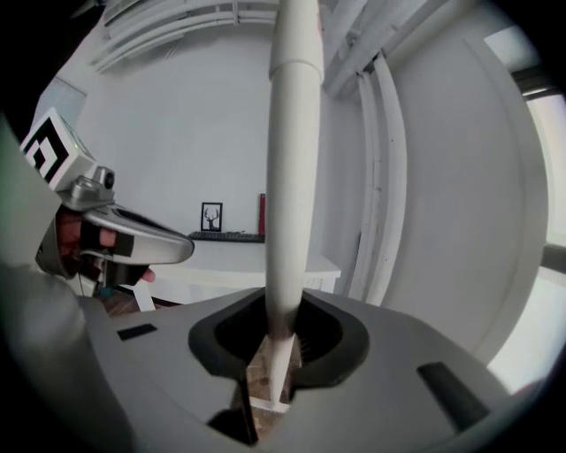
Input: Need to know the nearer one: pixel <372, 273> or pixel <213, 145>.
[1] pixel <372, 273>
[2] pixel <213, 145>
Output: [1]
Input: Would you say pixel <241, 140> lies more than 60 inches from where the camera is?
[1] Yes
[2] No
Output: [2]
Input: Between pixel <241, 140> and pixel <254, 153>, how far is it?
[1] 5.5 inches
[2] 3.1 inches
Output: [1]
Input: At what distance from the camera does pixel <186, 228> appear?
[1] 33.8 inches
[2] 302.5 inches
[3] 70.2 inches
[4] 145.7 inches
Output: [1]
